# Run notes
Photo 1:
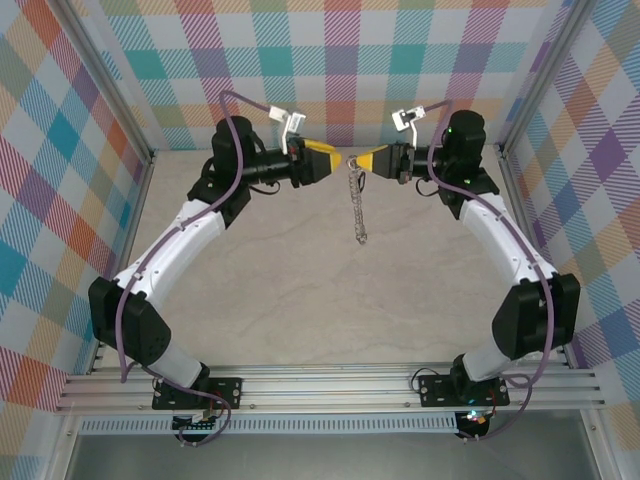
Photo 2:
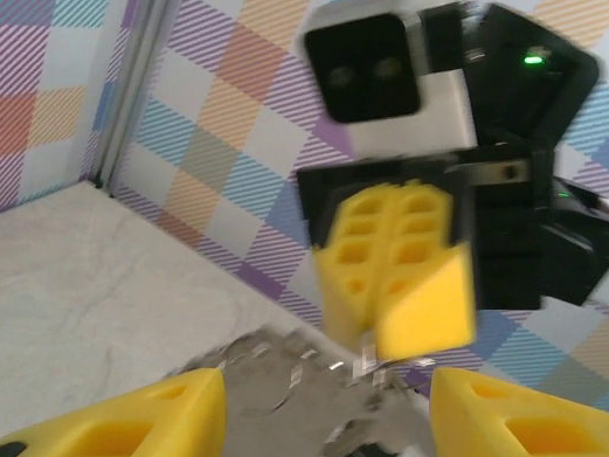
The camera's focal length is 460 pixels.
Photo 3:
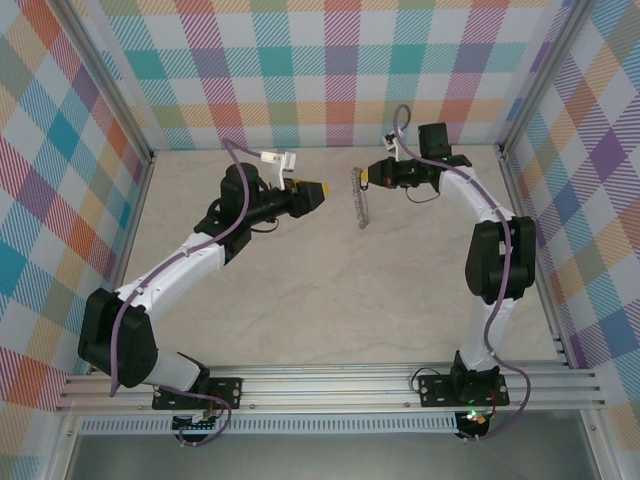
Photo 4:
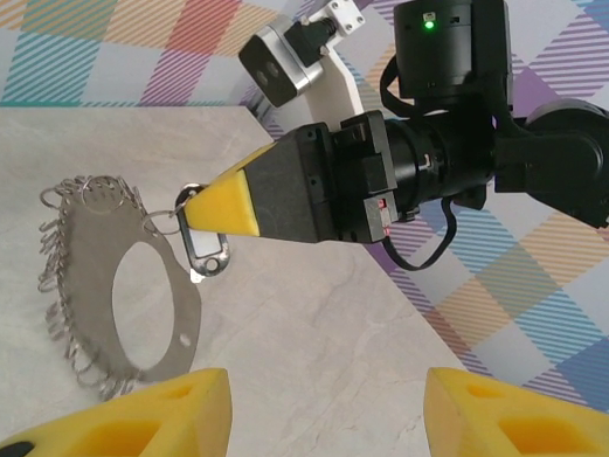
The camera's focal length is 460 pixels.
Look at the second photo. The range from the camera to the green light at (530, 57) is 0.217 m.
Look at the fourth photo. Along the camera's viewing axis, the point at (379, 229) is 0.235 m out.
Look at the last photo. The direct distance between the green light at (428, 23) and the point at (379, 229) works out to 0.129 m.
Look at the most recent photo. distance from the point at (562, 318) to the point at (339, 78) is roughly 0.573 m
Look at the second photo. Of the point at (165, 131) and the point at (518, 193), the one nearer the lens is the point at (518, 193).
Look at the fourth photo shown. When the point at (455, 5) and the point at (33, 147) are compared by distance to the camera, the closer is the point at (455, 5).
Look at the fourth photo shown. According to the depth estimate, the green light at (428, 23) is 0.264 m from the camera.
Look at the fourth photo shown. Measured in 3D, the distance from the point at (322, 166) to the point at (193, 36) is 0.449 m.
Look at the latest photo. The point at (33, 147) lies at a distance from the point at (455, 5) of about 0.425 m.
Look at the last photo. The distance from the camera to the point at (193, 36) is 0.611 m.
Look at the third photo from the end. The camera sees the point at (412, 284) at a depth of 0.129 m.
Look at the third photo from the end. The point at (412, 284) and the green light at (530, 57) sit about 0.155 m from each other.
